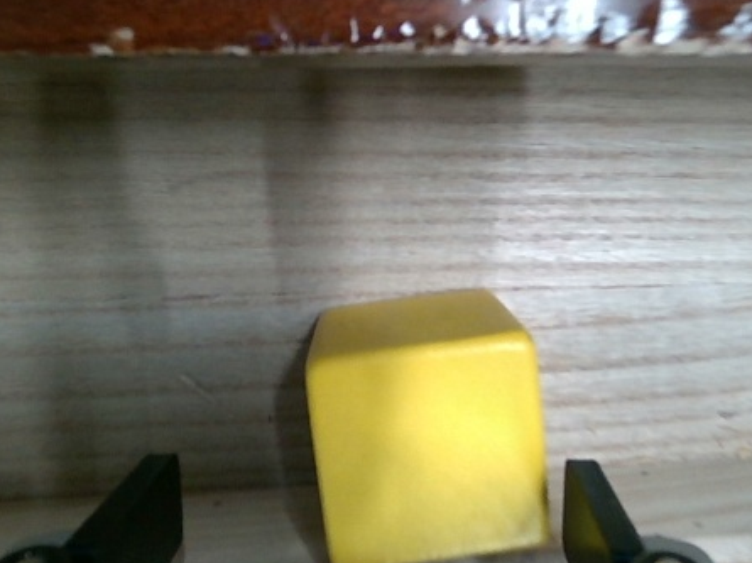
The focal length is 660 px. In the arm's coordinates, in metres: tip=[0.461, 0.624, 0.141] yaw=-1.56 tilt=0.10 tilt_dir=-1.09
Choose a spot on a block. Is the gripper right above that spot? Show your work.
Block: at (423, 423)
Where the gripper would land: (378, 475)
Gap right in the image ≈ 0.009 m
Gap up in the image ≈ 0.023 m
Image right, in the arm's axes = (cos(yaw), sin(yaw)) = (cos(-1.56), sin(-1.56)) = (0.011, -1.000)
Image up, in the arm's axes = (-sin(yaw), cos(yaw)) = (1.000, 0.011)
Move = gap right × image right + gap up × image up = 0.009 × (0.011, -1.000) + 0.023 × (1.000, 0.011) = (0.023, -0.009) m
New position = tip + move = (0.461, 0.624) + (0.023, -0.009) = (0.484, 0.615) m
Length of the move = √(0.023² + (-0.009)²) = 0.025 m
Lined up (within 0.02 m)? 0.025 ≥ 0.02, so no
